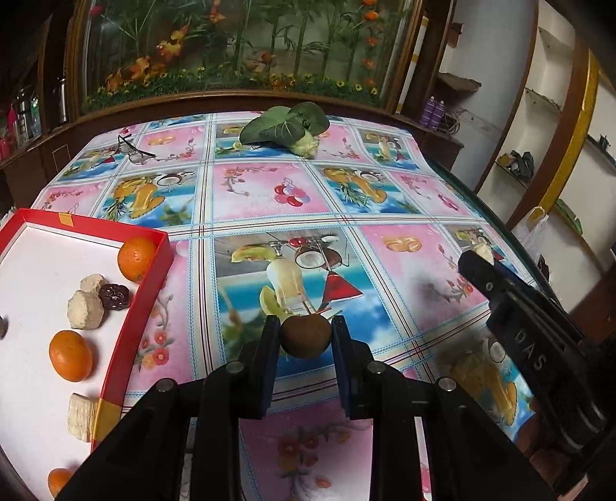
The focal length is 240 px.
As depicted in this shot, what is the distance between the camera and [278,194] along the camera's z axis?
250 mm

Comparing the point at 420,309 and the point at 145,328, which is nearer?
the point at 145,328

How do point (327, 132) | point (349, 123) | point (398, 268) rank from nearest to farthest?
point (398, 268) → point (327, 132) → point (349, 123)

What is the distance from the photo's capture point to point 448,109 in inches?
44.90

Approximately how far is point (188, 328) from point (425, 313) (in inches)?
6.98

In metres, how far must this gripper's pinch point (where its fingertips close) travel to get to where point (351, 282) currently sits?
0.067

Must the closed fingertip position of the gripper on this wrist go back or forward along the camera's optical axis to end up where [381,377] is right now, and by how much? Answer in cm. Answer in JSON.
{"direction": "back", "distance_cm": 6.1}

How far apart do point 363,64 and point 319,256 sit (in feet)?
4.383

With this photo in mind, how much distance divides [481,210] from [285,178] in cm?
38.7

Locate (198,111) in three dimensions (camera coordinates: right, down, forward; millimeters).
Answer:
(-487, -679, 844)

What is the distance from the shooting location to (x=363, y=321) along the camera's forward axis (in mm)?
161

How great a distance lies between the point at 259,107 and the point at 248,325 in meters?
1.102

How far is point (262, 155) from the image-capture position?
1.040 ft

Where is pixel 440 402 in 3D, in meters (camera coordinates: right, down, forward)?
(0.041, 0.043, 0.054)

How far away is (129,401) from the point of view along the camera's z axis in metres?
0.090

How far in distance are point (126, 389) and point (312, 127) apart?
1.327ft

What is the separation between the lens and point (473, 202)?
0.387 meters

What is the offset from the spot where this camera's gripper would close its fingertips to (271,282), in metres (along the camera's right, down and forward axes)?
(-0.024, -0.019, 0.039)

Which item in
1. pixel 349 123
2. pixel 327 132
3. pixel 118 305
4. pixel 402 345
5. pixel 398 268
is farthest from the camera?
pixel 349 123

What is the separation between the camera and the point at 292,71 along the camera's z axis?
894mm

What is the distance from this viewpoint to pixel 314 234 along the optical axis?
0.214m

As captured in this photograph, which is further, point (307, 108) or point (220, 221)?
point (307, 108)

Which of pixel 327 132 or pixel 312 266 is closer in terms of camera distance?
pixel 312 266

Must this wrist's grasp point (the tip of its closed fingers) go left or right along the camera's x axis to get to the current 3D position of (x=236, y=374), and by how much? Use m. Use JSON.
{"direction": "left", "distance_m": 0.022}

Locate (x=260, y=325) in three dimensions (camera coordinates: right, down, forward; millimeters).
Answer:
(-28, 41, 145)

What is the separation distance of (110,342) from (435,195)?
45.1 cm

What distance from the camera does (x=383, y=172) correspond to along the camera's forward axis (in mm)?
359
